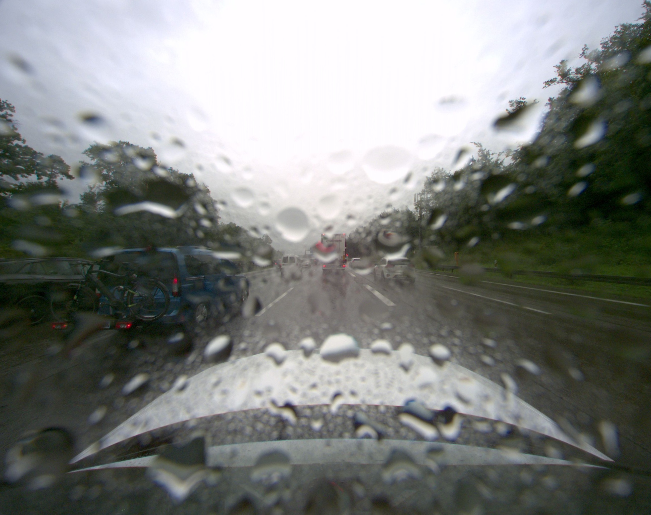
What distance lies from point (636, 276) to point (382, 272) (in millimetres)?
9404

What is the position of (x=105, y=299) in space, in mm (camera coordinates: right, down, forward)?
(-3617, 681, 3920)

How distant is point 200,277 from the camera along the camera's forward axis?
5445mm

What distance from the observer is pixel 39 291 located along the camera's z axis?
3.83 m

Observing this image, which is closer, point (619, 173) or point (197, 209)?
point (619, 173)

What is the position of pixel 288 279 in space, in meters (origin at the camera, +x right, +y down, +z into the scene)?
(-3.95, 2.14, 23.04)

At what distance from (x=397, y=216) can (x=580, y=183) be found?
177 ft

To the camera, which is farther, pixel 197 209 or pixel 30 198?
pixel 197 209

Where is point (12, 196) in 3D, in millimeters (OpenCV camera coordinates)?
(-46928, -8706, 35966)

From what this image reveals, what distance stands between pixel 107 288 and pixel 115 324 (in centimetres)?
61

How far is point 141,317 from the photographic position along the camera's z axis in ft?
12.8

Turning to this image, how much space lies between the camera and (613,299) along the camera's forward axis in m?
8.25

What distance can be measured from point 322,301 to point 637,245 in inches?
847

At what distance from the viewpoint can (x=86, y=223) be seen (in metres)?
46.4

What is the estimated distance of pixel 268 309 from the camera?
7.07 meters

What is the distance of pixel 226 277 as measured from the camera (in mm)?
6696

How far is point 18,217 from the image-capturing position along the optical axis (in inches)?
1764

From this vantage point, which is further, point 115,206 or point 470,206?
point 115,206

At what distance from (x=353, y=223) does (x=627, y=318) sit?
20.1 metres

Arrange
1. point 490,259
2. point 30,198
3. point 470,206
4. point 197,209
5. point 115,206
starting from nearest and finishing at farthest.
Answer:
point 490,259 < point 470,206 < point 30,198 < point 115,206 < point 197,209

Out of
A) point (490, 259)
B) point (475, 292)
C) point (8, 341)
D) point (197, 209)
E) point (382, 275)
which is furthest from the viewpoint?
point (197, 209)

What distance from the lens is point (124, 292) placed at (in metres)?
3.97

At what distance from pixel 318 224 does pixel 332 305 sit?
8.25 meters
